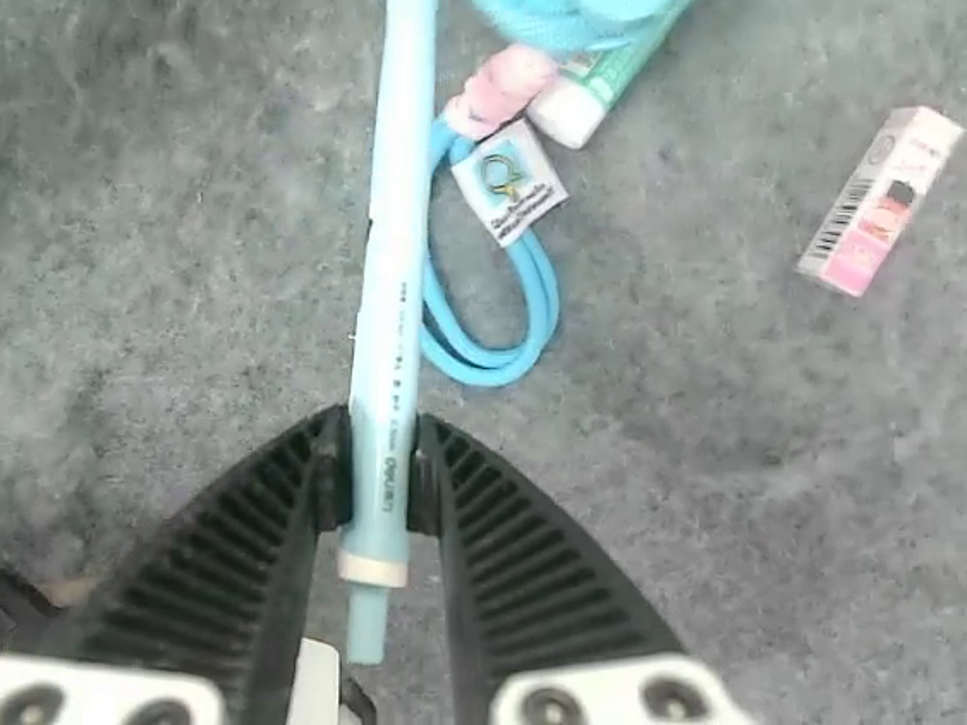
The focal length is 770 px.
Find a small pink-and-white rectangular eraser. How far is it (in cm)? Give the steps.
Position in the image: (881, 201)
Endpoints: (828, 283), (934, 111)
Apparent span = sqrt((934 - 828)^2 + (283 - 111)^2) = 202 px
Real span ≈ 5.9 cm
Distance from the camera = focal length * real span / apparent span = 770 * 5.9 / 202 = 22.5 cm
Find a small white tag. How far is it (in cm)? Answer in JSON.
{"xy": [507, 189], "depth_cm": 23.1}
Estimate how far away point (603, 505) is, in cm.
25.7
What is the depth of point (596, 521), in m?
0.258
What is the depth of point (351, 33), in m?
0.225
